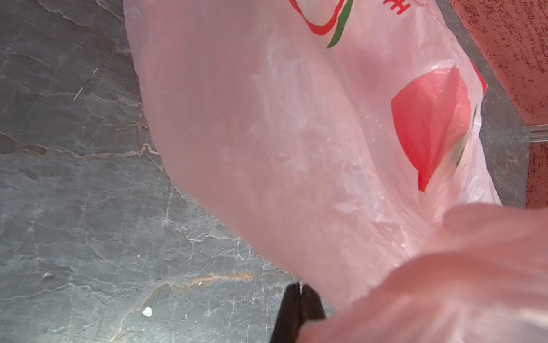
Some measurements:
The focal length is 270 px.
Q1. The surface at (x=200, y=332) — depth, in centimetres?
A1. 24.0 cm or so.

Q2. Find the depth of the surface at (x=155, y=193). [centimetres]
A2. Somewhere near 21.9 cm.

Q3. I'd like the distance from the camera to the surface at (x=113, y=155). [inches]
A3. The surface at (x=113, y=155) sits about 8.1 in away.

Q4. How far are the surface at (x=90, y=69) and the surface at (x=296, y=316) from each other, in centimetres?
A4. approx 20.2 cm

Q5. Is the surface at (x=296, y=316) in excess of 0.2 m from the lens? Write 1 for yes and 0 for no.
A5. 0

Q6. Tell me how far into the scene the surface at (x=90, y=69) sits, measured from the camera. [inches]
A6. Approximately 7.7 in.

